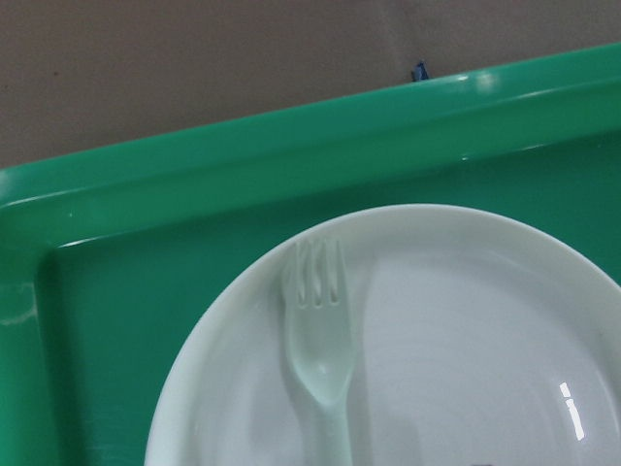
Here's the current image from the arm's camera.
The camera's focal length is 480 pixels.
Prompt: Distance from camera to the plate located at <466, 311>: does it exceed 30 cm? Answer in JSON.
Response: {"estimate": false}

